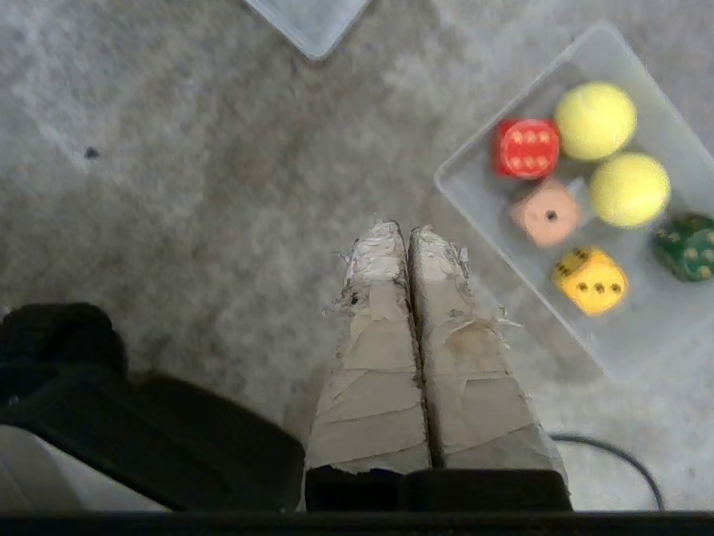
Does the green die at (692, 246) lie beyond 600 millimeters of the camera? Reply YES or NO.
NO
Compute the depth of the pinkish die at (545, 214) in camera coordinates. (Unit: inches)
Close to 16.2 inches.
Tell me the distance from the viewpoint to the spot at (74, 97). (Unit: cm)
46.2 centimeters, roughly.
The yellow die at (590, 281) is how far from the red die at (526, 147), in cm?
That's roughly 13.4 centimeters.
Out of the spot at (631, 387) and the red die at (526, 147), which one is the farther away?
The spot at (631, 387) is the more distant one.
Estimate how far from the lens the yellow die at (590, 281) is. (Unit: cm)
It's about 42.3 centimeters away.
